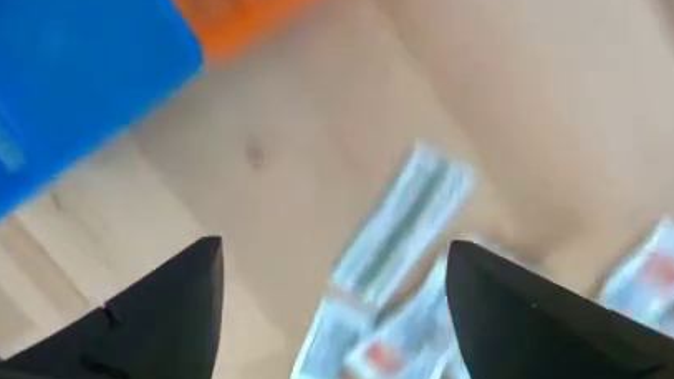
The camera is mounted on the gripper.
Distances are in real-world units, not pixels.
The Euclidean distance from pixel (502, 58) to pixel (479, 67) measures 1.0 cm.
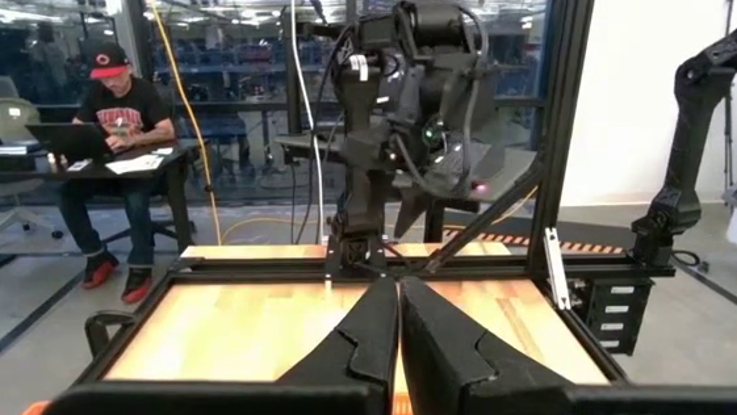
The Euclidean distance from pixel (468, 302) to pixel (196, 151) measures 194.6 cm.
